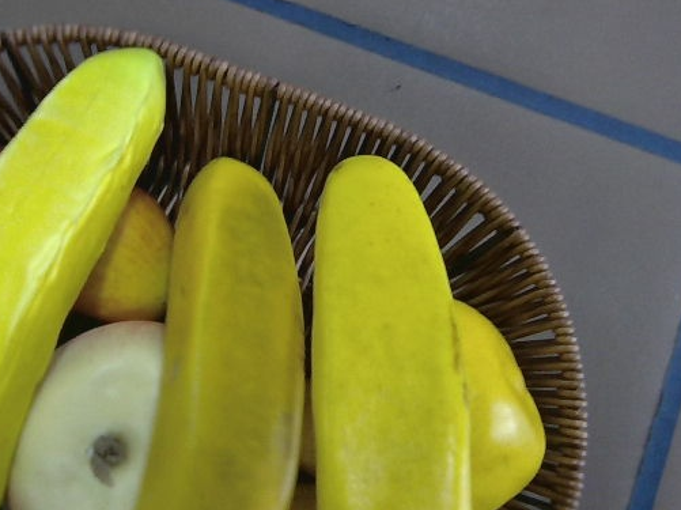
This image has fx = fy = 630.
Estimate the distance between the camera and the spot at pixel (x=159, y=482). (in metres) No need to be exact.
=> 0.16 metres
Between the spot at pixel (x=275, y=497) and the spot at pixel (x=613, y=184), which is further from where the shot was taken?
=> the spot at pixel (x=613, y=184)
Depth of the spot at pixel (x=65, y=393) from the viewer in metres? No need to be exact.
=> 0.19 metres
